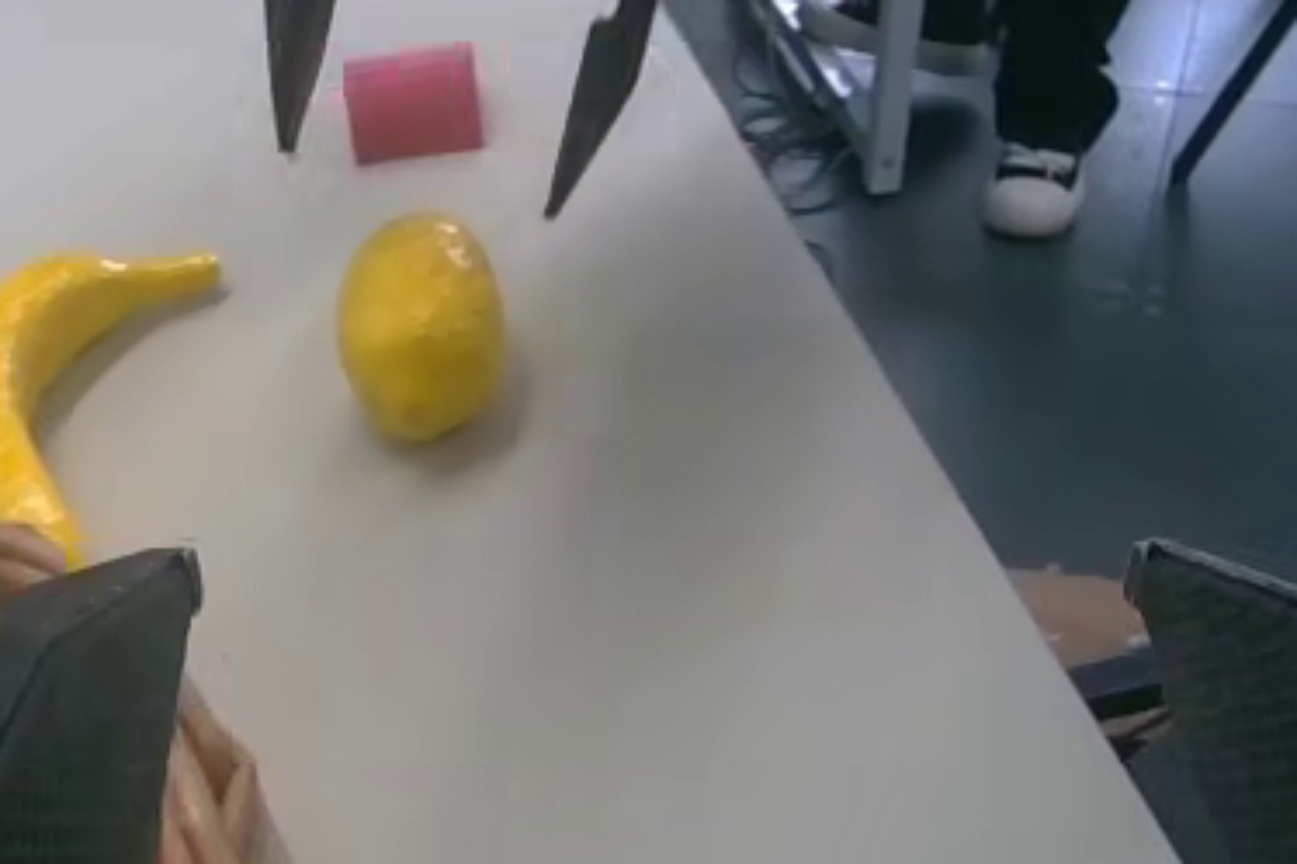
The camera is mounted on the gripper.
Judging by the image, how wide do you think the small pink block near (x=417, y=102) is in centimeters? Answer: 4.6 centimetres
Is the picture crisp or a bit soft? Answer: A bit soft and blurry
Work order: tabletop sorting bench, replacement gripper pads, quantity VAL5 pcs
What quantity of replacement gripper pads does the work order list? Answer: VAL5 pcs
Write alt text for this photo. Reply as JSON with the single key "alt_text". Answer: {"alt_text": "A banana, a yellow lemon-like fruit and a pink block on a white table, with dark gripper tips in view and a person's shoe on the floor beyond."}
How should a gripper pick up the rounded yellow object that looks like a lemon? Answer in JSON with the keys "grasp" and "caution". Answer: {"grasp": "Close the jaws evenly on both sides around its middle", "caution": "Use gentle force, as its rounded shape could roll or slip"}
